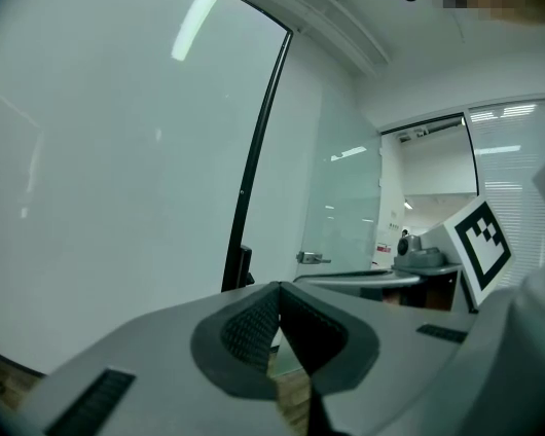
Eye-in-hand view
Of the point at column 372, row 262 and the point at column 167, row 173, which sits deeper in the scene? I think the point at column 372, row 262.
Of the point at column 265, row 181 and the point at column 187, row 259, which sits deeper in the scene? I think the point at column 265, row 181.
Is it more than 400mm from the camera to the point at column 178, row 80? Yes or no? Yes.
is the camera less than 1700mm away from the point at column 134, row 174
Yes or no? Yes.
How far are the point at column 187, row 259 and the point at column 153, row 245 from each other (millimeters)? My estimate is 215mm.
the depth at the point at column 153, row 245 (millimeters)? The point at column 153, row 245 sits about 772mm away.
